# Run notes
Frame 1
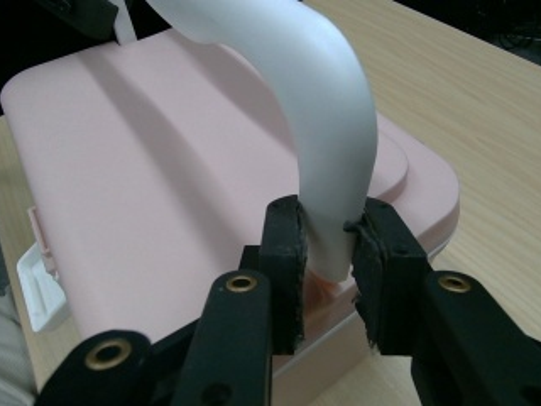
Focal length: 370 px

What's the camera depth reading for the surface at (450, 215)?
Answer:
about 14.0 cm
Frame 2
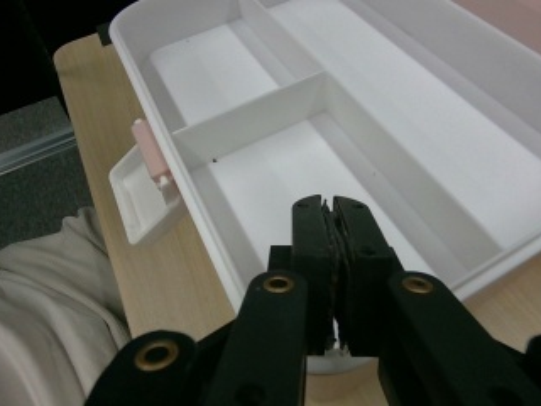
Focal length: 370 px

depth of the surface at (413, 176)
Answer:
about 13.8 cm
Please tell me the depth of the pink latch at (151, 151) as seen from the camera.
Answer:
about 15.1 cm
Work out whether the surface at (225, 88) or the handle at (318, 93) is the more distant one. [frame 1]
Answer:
the surface at (225, 88)
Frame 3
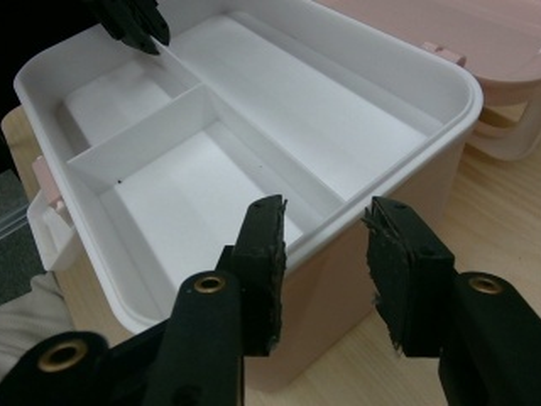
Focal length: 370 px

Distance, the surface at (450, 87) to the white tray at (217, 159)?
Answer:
about 10.9 cm
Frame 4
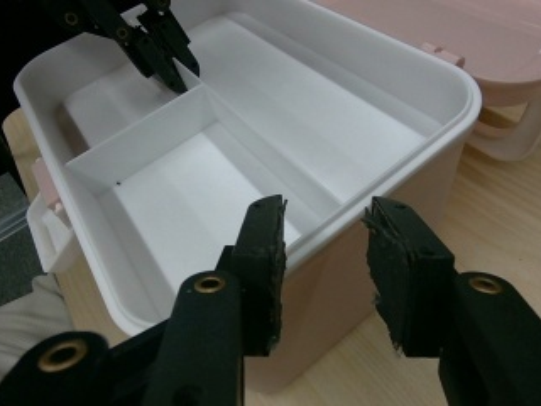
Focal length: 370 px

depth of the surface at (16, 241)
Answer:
about 123.6 cm
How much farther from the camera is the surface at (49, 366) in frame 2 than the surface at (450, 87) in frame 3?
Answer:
10.2 cm
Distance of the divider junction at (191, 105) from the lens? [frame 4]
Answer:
about 19.1 cm
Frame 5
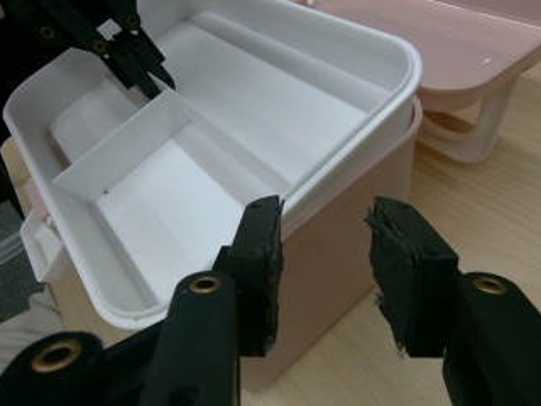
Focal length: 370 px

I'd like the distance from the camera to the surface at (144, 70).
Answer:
about 21.9 cm
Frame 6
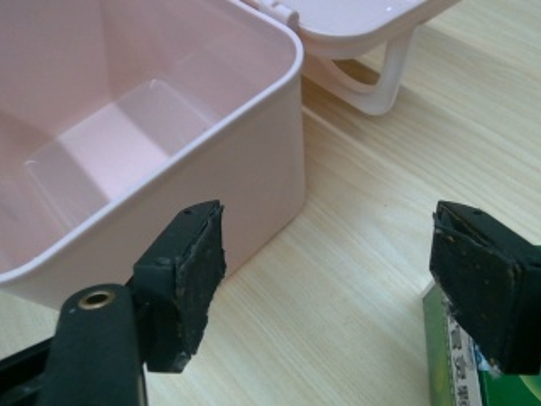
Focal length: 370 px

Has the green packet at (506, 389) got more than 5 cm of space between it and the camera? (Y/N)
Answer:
Y
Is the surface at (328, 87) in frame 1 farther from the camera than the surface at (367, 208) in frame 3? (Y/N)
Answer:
N
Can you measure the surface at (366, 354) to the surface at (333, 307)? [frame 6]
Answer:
about 3.3 cm
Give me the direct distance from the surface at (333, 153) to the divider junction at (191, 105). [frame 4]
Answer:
about 7.7 cm
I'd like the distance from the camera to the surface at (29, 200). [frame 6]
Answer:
about 29.4 cm
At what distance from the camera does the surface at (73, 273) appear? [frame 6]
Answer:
about 13.4 cm
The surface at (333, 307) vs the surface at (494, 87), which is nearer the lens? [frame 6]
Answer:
the surface at (333, 307)
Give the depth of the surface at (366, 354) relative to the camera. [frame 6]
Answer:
about 21.0 cm
